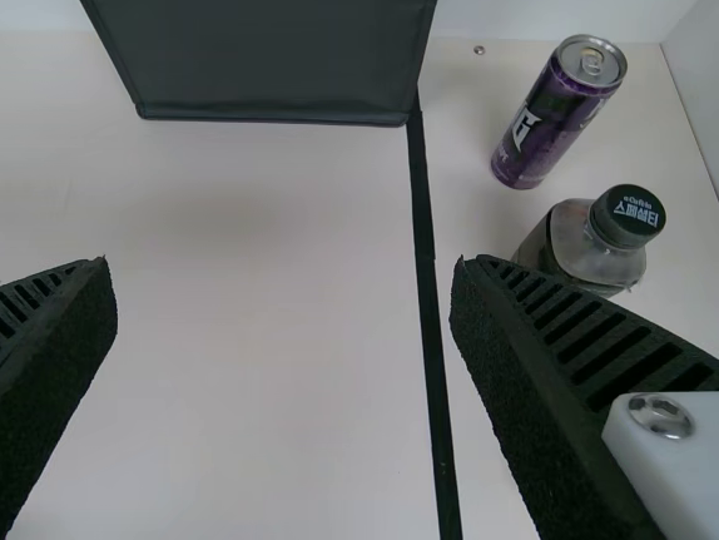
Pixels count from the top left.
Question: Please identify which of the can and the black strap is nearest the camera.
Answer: The can is closest.

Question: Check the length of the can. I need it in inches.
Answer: I'd put the can at 6 in.

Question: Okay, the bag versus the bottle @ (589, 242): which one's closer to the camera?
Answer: The bottle, by the look of it.

